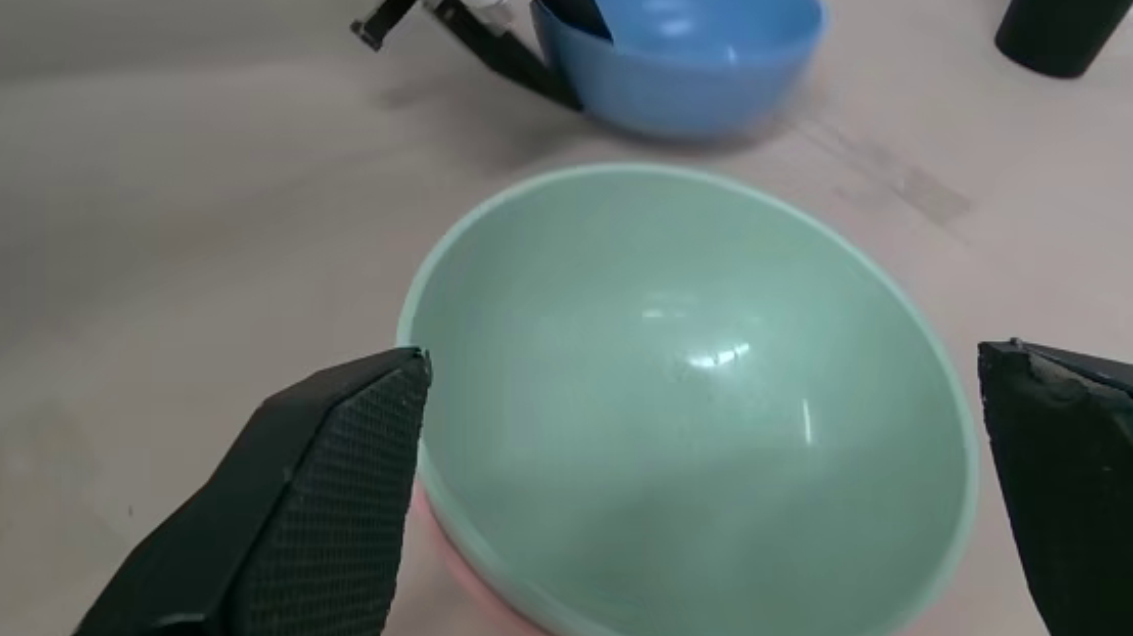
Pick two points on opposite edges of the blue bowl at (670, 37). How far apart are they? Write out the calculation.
Actual size ≈ 11.6 cm
Edge pixels: (535, 23), (811, 53)
Size in pixels = √((811 − 535)² + (53 − 23)²) = 278 px
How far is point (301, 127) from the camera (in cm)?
32.0
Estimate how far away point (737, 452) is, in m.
0.239
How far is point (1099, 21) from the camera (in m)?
0.469
